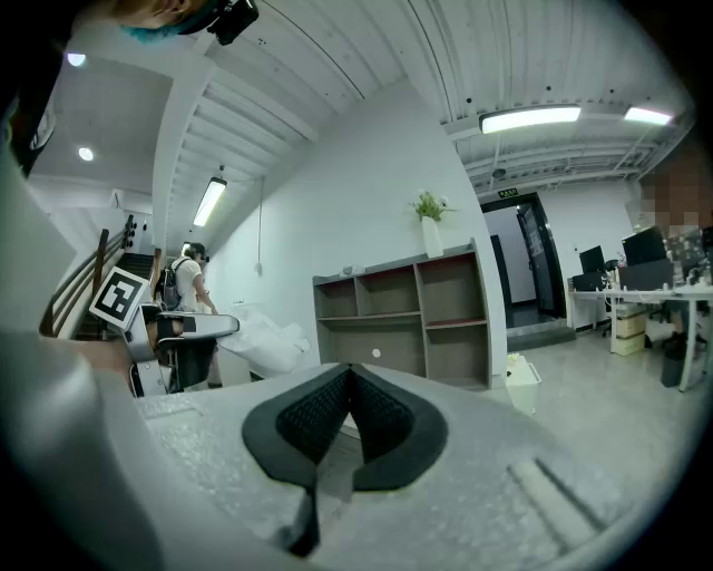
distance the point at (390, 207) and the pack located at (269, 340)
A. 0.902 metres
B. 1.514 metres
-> A
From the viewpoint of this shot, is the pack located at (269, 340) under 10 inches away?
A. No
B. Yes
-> B
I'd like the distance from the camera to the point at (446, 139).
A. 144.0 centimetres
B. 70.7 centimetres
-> B
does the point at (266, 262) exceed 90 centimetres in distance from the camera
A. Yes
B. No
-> A
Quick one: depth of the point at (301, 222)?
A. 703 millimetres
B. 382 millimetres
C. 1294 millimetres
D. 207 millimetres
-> C
